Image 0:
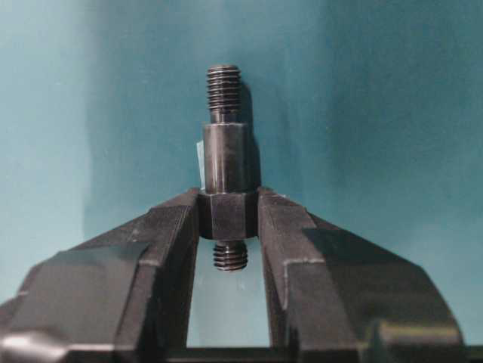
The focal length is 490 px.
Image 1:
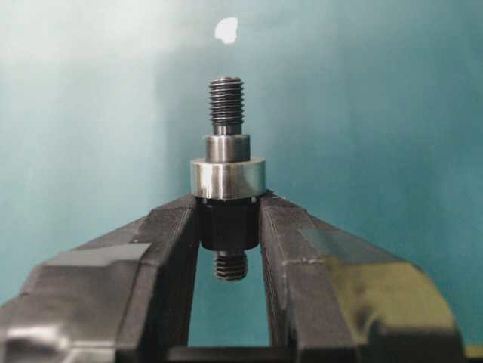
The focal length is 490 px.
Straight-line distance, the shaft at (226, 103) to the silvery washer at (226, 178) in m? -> 0.021
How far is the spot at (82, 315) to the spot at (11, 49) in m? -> 0.212
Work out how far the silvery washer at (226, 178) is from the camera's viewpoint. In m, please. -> 0.138
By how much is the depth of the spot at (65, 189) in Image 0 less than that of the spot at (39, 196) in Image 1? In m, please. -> 0.069
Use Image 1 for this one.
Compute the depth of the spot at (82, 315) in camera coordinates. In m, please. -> 0.066
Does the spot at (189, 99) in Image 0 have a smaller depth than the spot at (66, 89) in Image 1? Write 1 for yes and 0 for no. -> 1
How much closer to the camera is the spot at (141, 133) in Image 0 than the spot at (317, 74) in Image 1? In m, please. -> 0.067
